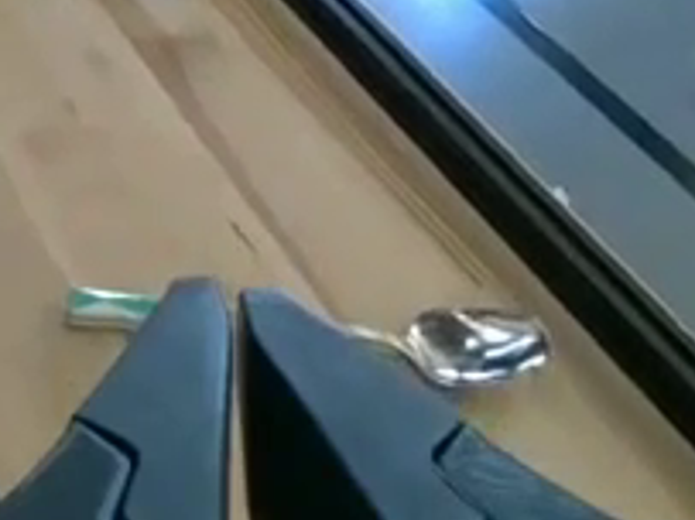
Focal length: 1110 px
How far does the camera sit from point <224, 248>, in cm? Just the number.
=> 44.6
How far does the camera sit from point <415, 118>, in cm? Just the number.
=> 52.7
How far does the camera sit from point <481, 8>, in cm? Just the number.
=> 240.7
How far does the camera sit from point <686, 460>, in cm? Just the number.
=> 44.3
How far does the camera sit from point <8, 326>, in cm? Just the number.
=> 39.0
